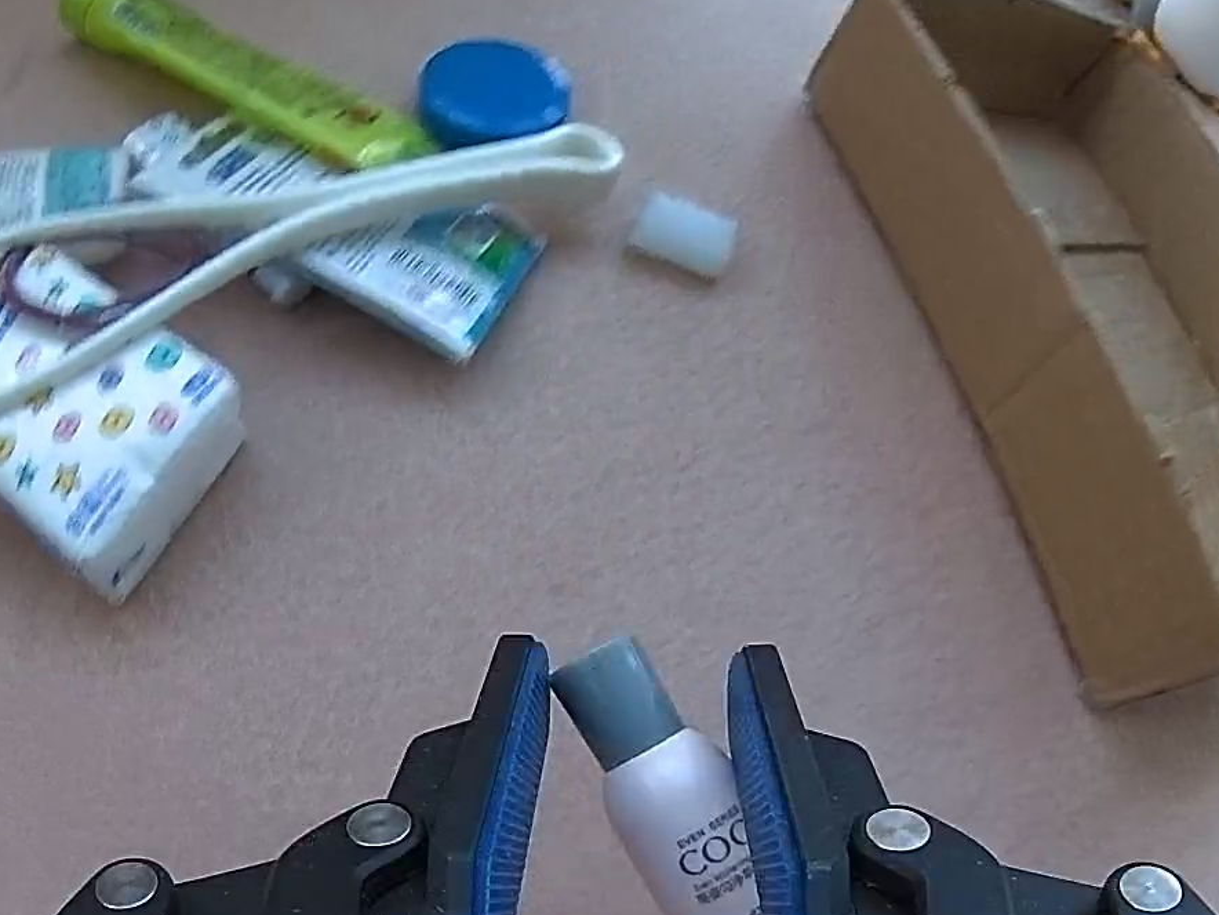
[request] For an observer way out past the grey cap @ (x=614, y=692) and the green tube, facing the camera, which would be the foreground object, the grey cap @ (x=614, y=692) or the green tube?
[reply] the green tube
[request] If this photo is mirrored horizontally, which side of the grey cap @ (x=614, y=692) will the green tube be on, right or left?
[reply] right
[request] Which way should I slide the picture under the crop box to centre the green tube, right or left?
[reply] right
